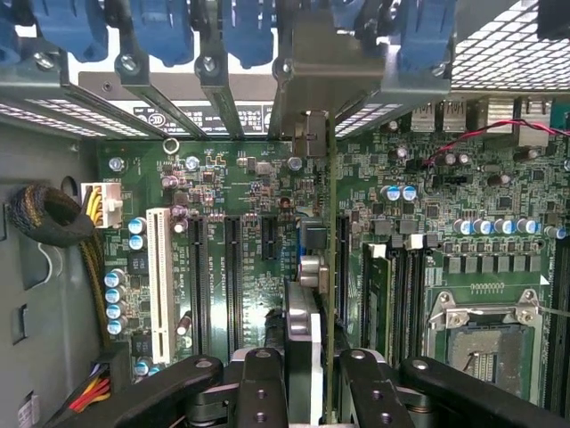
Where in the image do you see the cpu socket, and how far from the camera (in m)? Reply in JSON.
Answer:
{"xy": [485, 331], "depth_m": 0.218}

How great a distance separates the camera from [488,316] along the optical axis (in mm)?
217

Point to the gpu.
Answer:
(307, 331)

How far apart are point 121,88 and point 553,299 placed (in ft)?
0.871

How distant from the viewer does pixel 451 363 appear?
0.718ft

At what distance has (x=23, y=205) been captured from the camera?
0.134m

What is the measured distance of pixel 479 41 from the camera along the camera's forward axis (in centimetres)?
11.1

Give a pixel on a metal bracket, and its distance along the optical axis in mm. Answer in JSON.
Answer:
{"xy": [312, 80], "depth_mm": 95}

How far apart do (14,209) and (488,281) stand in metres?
0.249

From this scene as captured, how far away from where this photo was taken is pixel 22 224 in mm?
133

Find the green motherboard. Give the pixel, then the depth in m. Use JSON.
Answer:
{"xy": [241, 268], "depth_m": 0.204}

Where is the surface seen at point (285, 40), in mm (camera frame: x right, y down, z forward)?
(0, -45, 89)

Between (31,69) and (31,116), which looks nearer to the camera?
(31,69)

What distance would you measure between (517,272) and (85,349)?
258 millimetres

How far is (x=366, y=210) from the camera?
0.208 m

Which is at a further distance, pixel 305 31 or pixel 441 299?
pixel 441 299

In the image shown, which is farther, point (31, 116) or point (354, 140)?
point (354, 140)

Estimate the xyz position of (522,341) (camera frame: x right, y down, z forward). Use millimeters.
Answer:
(152, 79, 221)

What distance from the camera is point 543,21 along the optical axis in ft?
0.250

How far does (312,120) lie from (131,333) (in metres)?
0.161

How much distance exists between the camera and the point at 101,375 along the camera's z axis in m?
0.181
